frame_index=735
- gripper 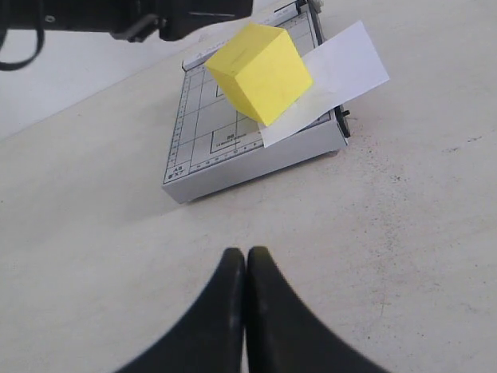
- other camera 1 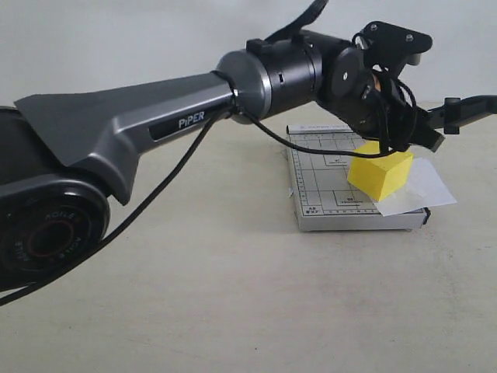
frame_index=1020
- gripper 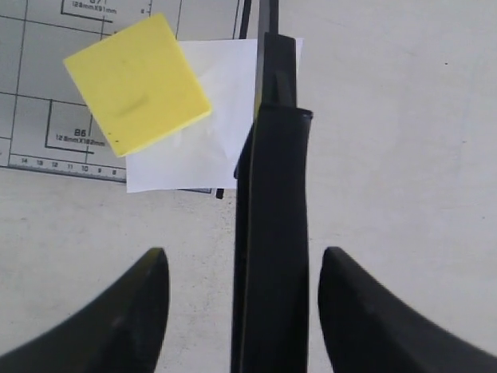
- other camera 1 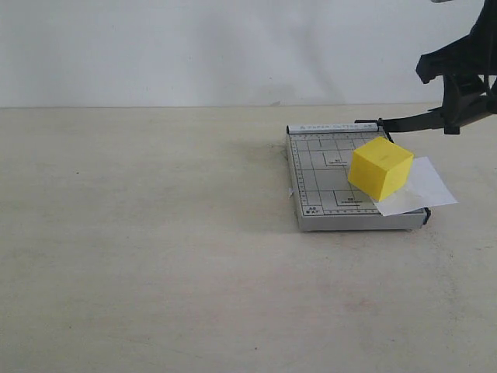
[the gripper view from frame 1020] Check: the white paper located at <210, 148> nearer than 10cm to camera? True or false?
False
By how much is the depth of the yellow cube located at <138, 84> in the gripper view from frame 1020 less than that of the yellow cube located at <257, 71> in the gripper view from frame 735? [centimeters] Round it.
11cm
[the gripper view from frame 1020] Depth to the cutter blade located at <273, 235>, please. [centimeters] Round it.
11cm
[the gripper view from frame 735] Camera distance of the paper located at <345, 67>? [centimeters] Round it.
35cm
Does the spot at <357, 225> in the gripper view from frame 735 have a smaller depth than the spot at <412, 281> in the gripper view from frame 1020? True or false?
True
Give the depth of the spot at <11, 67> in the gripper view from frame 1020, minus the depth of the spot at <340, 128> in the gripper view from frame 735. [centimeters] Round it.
-6cm
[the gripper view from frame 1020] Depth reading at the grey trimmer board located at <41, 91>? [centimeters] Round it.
27cm
